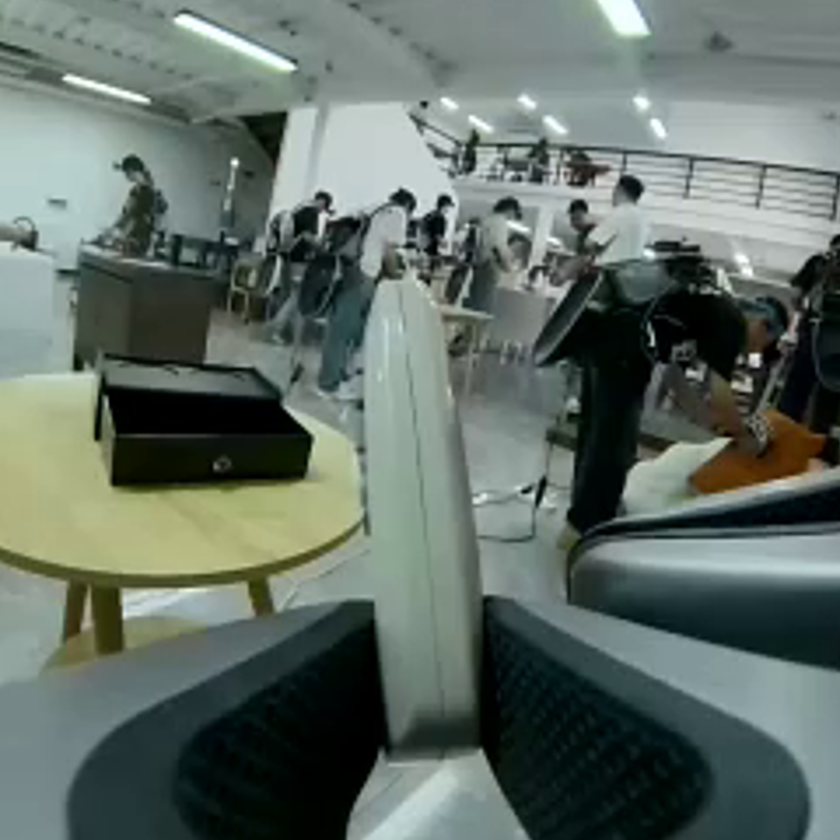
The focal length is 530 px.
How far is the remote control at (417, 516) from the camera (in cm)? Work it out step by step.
Real size: about 2.2 cm
Opposite edges: (370, 521), (475, 511)
Apparent size = sqrt((475 - 370)^2 + (521 - 511)^2) = 105 px
Distance = focal length * real size / apparent size = 530 * 2.2 / 105 = 11.1 cm
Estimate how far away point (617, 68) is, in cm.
381.1
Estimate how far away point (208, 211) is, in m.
5.322
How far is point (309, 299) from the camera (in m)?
3.476
